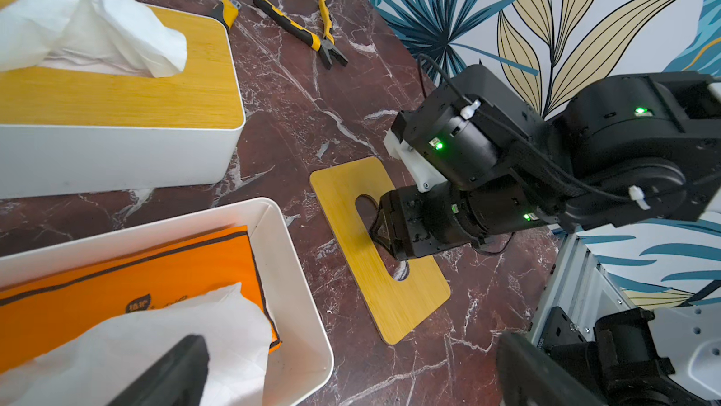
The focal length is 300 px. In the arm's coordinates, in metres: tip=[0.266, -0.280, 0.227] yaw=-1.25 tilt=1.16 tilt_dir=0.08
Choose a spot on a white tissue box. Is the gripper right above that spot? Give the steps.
White tissue box: at (302, 360)
Spot straight below the gripper: (248, 379)
Gap right in the picture ≈ 0.040 m
Gap up in the picture ≈ 0.013 m
Picture right, in the arm's axes = (cos(yaw), sin(yaw)) = (cos(-1.25), sin(-1.25)) = (0.315, -0.949)
Picture up, in the arm's axes = (-sin(yaw), cos(yaw)) = (0.949, 0.315)
Move = gap right * picture right + gap up * picture up = 0.040 * (0.315, -0.949) + 0.013 * (0.949, 0.315) = (0.025, -0.034) m
Target = tip + move = (0.266, -0.280) + (0.025, -0.034) = (0.291, -0.314) m
Length of the move = sqrt(0.025^2 + (-0.034)^2) = 0.042 m
Lined up (within 0.02 m)? 0.042 >= 0.02, so no
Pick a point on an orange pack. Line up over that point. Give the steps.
Orange pack: at (10, 326)
Spot straight below the gripper: (248, 379)
Gap right in the picture ≈ -0.124 m
Gap up in the picture ≈ 0.018 m
Picture right, in the arm's axes = (cos(yaw), sin(yaw)) = (cos(-1.25), sin(-1.25)) = (0.315, -0.949)
Picture up, in the arm's axes = (-sin(yaw), cos(yaw)) = (0.949, 0.315)
Move = gap right * picture right + gap up * picture up = -0.124 * (0.315, -0.949) + 0.018 * (0.949, 0.315) = (-0.022, 0.123) m
Target = tip + move = (0.266, -0.280) + (-0.022, 0.123) = (0.244, -0.157) m
Length of the move = sqrt((-0.022)^2 + 0.123^2) = 0.125 m
Lined up before the move (within 0.02 m)? 0.125 >= 0.02, so no
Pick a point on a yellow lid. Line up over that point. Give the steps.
Yellow lid: at (43, 96)
Spot straight below the gripper: (248, 379)
Gap right in the picture ≈ -0.162 m
Gap up in the picture ≈ 0.139 m
Picture right, in the arm's axes = (cos(yaw), sin(yaw)) = (cos(-1.25), sin(-1.25)) = (0.315, -0.949)
Picture up, in the arm's axes = (-sin(yaw), cos(yaw)) = (0.949, 0.315)
Move = gap right * picture right + gap up * picture up = -0.162 * (0.315, -0.949) + 0.139 * (0.949, 0.315) = (0.081, 0.198) m
Target = tip + move = (0.266, -0.280) + (0.081, 0.198) = (0.347, -0.082) m
Length of the move = sqrt(0.081^2 + 0.198^2) = 0.214 m
Lined up before the move (within 0.02 m)? 0.214 >= 0.02, so no
